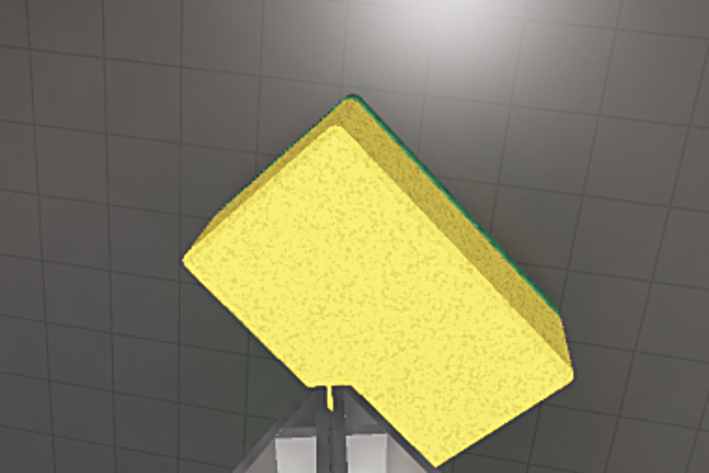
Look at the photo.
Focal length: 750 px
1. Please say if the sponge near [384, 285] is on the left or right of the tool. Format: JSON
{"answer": "right"}
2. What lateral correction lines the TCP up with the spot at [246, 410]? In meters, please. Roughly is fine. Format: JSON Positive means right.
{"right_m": -0.03}
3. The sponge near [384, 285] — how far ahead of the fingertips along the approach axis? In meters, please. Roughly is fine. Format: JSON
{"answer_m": 0.06}
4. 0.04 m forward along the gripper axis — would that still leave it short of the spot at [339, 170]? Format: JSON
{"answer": true}
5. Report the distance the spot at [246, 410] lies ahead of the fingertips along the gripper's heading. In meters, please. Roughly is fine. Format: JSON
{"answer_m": 0.10}
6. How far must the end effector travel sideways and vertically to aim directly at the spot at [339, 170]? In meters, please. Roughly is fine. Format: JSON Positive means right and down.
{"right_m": 0.00, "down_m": -0.01}
